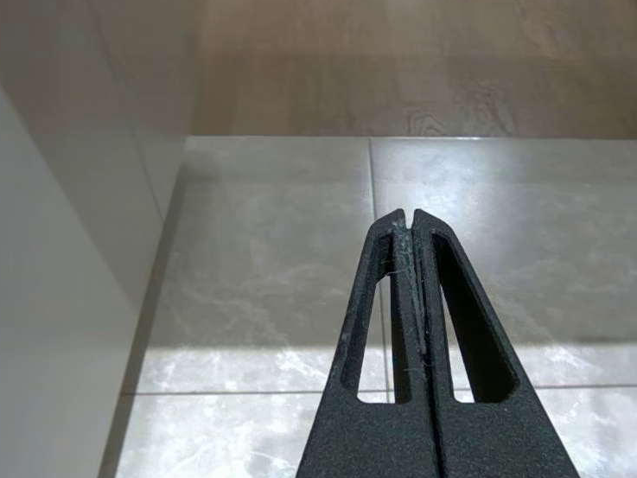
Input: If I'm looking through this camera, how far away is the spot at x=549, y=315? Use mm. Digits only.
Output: 923
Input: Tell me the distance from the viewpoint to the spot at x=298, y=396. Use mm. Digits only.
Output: 835
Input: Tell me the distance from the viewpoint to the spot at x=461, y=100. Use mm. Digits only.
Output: 1351
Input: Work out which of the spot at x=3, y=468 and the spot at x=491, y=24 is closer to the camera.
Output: spot at x=3, y=468
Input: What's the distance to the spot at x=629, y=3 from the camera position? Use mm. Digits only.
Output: 1725
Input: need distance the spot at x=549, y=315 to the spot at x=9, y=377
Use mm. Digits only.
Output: 780
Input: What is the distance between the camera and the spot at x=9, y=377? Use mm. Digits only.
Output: 498
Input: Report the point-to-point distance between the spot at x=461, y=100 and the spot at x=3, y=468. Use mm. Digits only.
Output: 1182
